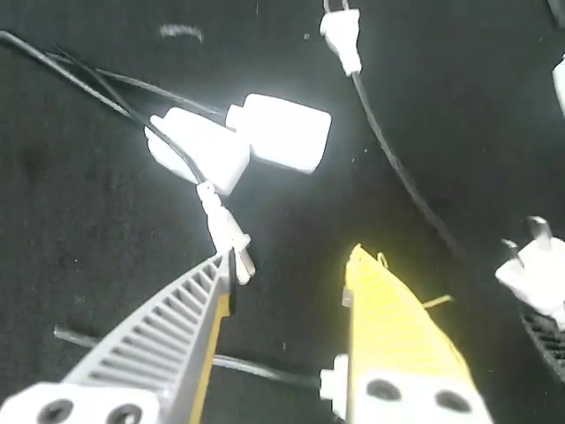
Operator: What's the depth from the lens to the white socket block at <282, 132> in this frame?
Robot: About 21.4 centimeters.
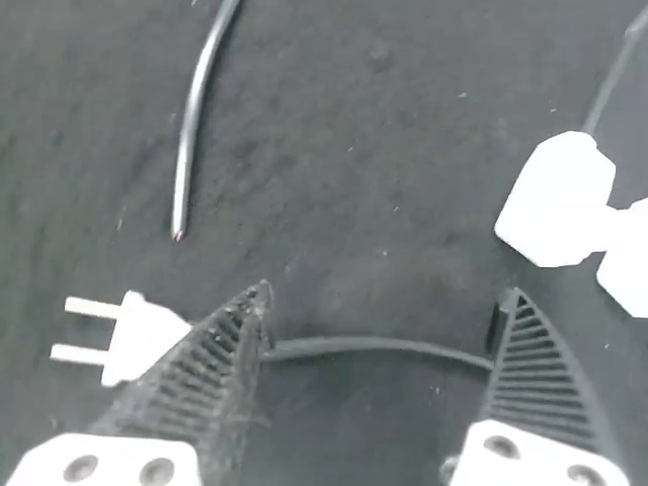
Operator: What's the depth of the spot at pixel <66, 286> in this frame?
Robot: About 13.6 centimeters.
